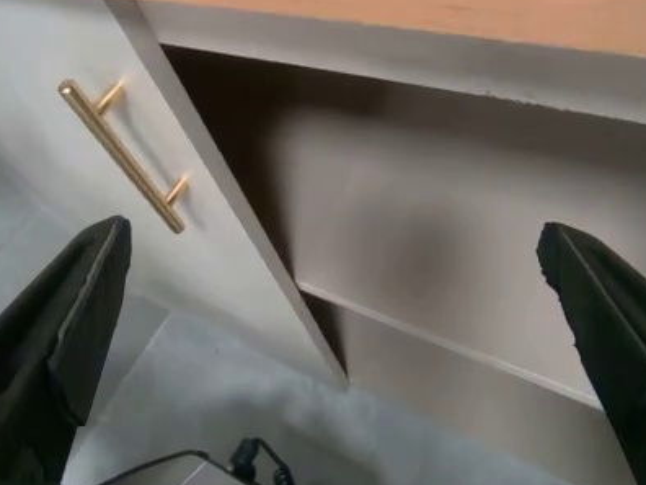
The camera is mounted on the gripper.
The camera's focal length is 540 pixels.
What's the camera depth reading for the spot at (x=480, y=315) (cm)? ~46.8 cm
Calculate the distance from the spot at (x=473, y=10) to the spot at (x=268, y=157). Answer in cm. ~47.5 cm
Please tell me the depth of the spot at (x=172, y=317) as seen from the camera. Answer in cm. ~101.7 cm
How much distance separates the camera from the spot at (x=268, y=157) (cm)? ~61.6 cm
